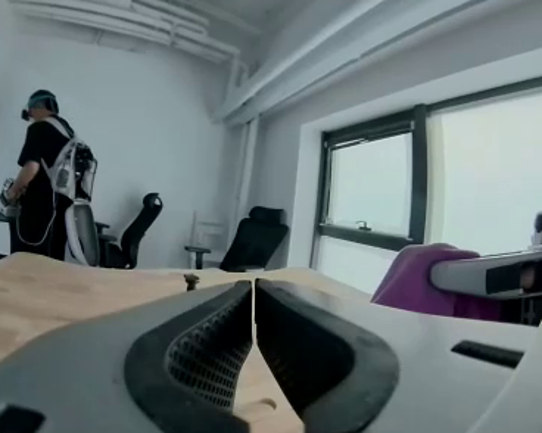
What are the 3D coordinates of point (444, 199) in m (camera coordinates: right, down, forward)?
(1.061, -0.063, 1.211)

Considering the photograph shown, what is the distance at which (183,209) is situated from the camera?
2421mm

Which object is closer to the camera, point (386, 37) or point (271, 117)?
point (386, 37)

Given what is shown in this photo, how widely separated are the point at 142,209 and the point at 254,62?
2.203 metres

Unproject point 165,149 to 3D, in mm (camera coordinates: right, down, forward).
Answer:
(-1180, -726, 2244)

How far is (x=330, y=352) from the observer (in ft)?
0.231

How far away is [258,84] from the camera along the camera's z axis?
155.2 cm

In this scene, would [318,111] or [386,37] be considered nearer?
[386,37]

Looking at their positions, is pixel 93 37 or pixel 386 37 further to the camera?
pixel 93 37

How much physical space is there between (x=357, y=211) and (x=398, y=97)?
907mm

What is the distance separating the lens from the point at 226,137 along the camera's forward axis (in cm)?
259.7

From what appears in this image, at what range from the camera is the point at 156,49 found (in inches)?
78.96

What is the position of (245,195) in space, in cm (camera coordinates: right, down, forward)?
(-26.9, -22.1, 233.2)

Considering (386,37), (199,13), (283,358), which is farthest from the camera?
(199,13)

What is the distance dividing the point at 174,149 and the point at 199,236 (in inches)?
41.05

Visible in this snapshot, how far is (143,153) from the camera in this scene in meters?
2.125

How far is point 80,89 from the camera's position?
1.637m

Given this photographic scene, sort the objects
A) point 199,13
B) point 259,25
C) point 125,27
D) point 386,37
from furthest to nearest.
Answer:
point 259,25 > point 199,13 > point 125,27 > point 386,37

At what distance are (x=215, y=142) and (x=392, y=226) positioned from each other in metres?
2.079

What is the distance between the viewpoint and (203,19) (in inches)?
69.57

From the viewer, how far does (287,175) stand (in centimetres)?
199.4

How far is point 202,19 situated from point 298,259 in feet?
8.794

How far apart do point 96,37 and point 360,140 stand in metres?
3.103
